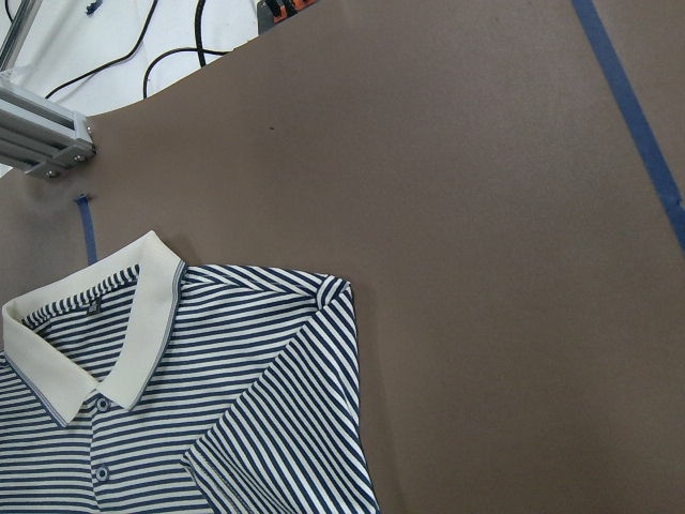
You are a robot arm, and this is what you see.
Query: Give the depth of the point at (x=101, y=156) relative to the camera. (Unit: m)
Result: Roughly 0.423 m
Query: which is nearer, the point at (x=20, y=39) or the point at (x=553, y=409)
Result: The point at (x=553, y=409)
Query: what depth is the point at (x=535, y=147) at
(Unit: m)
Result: Roughly 0.296 m
